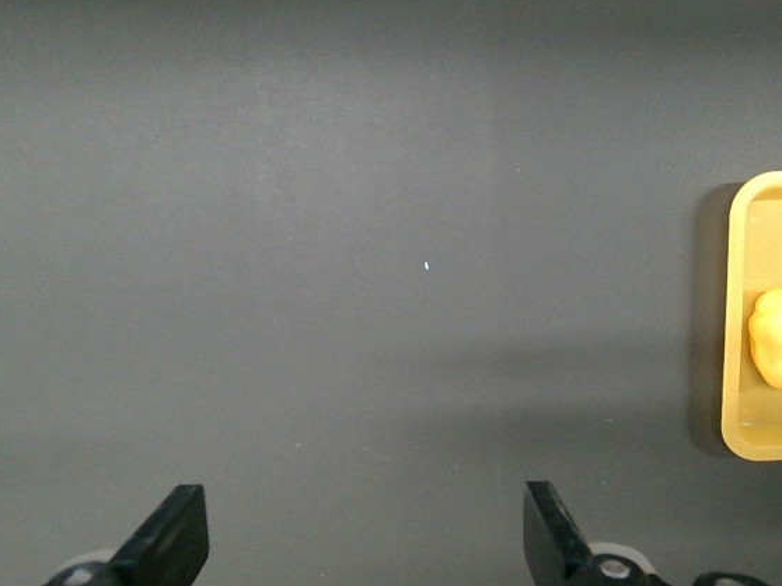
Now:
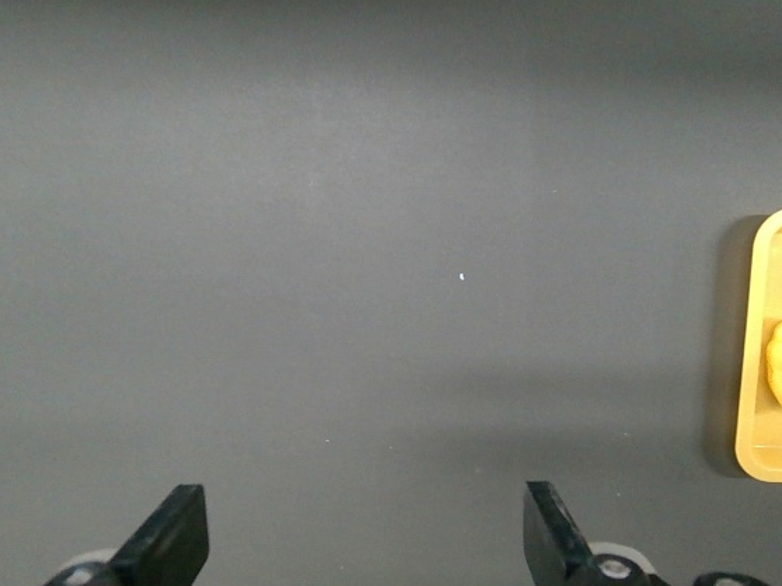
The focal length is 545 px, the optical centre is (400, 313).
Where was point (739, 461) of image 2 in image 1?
[725, 441]
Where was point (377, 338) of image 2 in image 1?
[343, 335]
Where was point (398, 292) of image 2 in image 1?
[361, 286]
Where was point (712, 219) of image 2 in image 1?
[686, 190]
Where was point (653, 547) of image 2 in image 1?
[642, 533]
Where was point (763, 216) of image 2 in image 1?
[738, 184]
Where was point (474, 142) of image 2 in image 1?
[431, 122]
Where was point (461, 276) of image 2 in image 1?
[426, 265]
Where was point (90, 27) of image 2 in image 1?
[10, 20]
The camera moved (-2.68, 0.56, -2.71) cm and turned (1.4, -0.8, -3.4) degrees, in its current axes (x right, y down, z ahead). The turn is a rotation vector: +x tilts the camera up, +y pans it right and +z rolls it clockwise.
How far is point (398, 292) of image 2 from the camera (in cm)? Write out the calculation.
In image 1: (361, 286)
Lens distortion: small
Corrected for the turn = (361, 286) rotated by (-1.4, 0.8, 3.4) degrees = (370, 297)
Parallax in x = 370 - 398 = -28 px
Pixels from centre = 370 - 400 = -30 px
Depth = (focal length · move right - pixels from centre · move ahead) / parallax = (545 · (-2.68) - (-30) · (-2.71)) / (-28) = (-1460.6 - 81.3) / (-28) = -1541.9 / (-28) = 55.1 cm
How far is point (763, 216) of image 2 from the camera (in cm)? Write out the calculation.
In image 1: (738, 184)
Lens distortion: small
Corrected for the turn = (738, 184) rotated by (-1.4, 0.8, 3.4) degrees = (754, 217)
Parallax in x = 754 - 763 = -9 px, too small to triangulate
Depth by eye ≈ 51.9 cm
